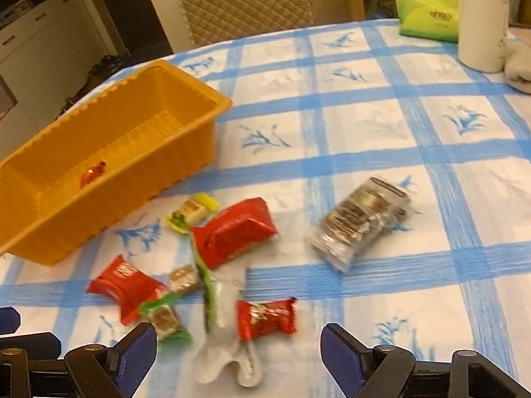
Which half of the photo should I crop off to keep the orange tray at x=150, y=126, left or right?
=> right
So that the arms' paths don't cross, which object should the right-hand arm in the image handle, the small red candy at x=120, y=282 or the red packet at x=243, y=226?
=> the red packet
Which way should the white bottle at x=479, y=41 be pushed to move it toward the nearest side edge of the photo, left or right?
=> right
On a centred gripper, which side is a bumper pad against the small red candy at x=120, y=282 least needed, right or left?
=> right
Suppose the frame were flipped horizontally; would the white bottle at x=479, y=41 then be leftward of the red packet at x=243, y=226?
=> yes
